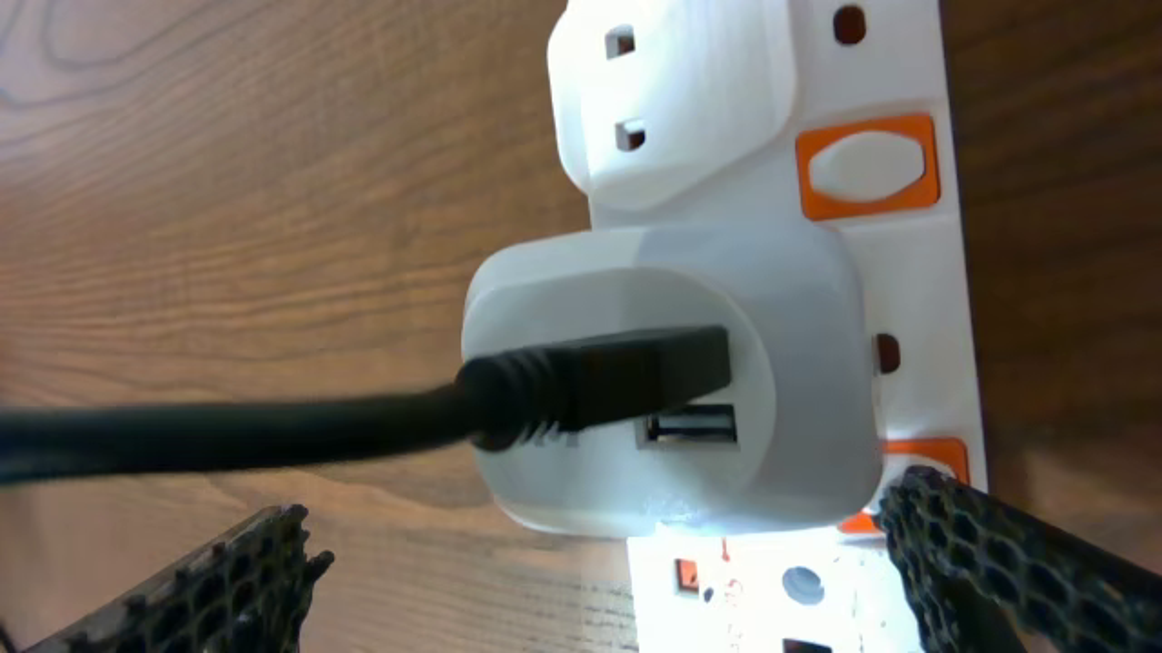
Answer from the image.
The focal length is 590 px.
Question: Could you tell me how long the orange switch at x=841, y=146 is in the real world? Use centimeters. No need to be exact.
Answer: 2

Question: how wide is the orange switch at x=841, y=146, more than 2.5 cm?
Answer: No.

